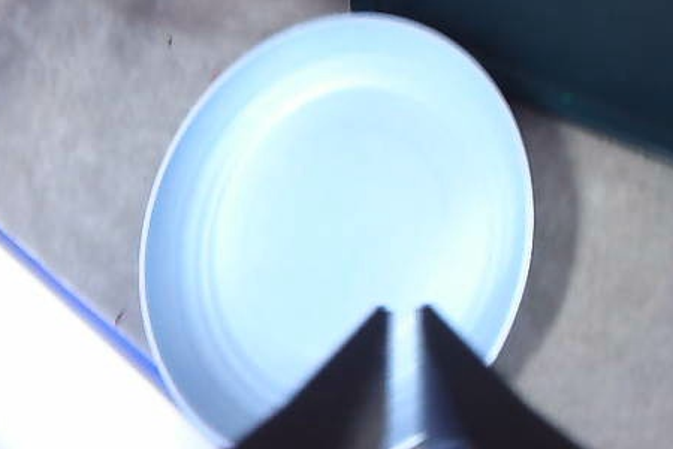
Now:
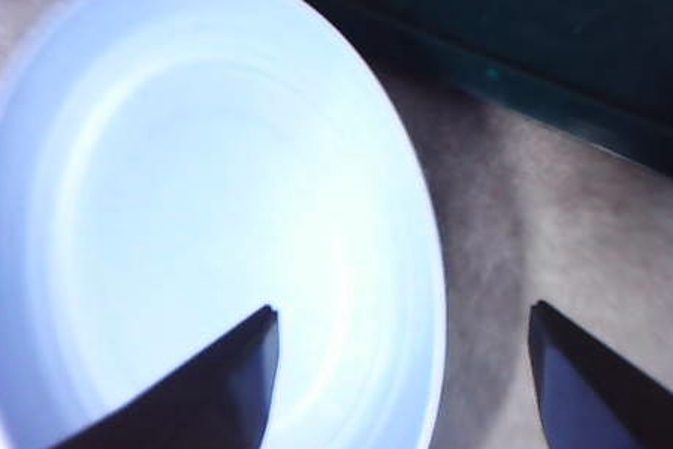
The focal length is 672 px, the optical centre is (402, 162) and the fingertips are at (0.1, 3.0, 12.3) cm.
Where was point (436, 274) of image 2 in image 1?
[527, 233]
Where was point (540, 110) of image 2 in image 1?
[597, 122]
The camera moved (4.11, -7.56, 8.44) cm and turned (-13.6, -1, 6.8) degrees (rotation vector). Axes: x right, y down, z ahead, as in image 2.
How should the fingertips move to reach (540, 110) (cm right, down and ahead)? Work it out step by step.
Same point in image 1: (597, 122)
Lens distortion: small
With the camera's turn undone = (597, 122) rotated by (13.6, 1, -6.8) degrees = (603, -69)
Disparity in y = -69 - 110 = -179 px
Pixels from centre = -69 - 162 = -231 px
Depth = (focal length * move down - pixels from centre * move ahead) / disparity = (672 * (-7.56) - (-231) * 8.44) / (-179) = (-5080.32 - (-1949.64)) / (-179) = -3130.68 / (-179) = 17.5 cm
Right of the camera = (x - centre x) * depth / focal length = (540 - 402) * 17.5 / 672 = 3.6 cm
Down from the camera = (y - centre y) * depth / focal length = (110 - 162) * 17.5 / 672 = -1.4 cm
Offset = (right, down, depth) - fingertips = (3.6, -1.4, 17.5) - (0.1, 3.0, 12.3) = (3.5, -4.4, 5.2) cm
Between the fingers? no
